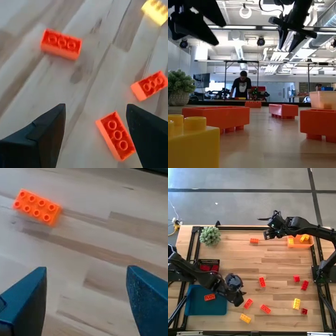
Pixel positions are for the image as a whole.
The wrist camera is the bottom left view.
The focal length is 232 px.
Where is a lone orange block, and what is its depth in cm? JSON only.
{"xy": [38, 206], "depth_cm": 33.1}
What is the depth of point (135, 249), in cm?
31.9
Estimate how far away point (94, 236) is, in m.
0.330
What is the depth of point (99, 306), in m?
0.314
